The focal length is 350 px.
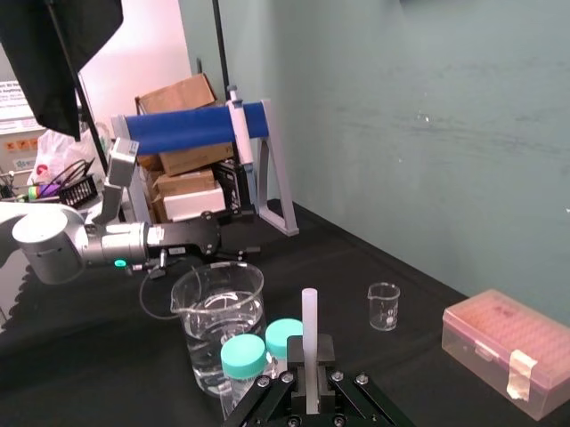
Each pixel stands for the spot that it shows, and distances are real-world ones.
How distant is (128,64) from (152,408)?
99.00 inches

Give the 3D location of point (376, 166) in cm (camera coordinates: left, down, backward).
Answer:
(-25.6, -15.3, -102.1)

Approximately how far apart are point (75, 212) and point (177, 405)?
287 millimetres

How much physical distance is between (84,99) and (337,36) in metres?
0.809

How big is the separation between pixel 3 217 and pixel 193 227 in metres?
0.233

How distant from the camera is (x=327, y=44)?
1078 millimetres

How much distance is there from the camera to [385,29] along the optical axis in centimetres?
86.6

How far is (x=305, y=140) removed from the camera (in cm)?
134.6

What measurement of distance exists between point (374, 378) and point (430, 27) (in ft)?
2.395

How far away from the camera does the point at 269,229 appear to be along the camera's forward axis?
2.542 feet

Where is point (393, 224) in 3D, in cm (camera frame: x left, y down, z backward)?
(-30.5, 1.6, -102.0)

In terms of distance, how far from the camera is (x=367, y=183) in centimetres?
107.7

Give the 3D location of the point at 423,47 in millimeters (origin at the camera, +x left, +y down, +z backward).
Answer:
(-303, -386, -780)

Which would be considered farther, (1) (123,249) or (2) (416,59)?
(2) (416,59)

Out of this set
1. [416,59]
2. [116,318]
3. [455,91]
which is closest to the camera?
[116,318]

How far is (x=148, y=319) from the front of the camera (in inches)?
19.95

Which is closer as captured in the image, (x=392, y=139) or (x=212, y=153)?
(x=392, y=139)

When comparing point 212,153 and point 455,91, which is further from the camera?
point 212,153

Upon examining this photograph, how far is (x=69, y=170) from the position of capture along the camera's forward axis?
126.6 centimetres

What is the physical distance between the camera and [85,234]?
0.437 m

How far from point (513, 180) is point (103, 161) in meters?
1.128

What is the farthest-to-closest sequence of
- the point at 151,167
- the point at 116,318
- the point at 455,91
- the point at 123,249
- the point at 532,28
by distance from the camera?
the point at 151,167, the point at 455,91, the point at 532,28, the point at 116,318, the point at 123,249

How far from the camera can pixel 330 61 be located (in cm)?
108.2
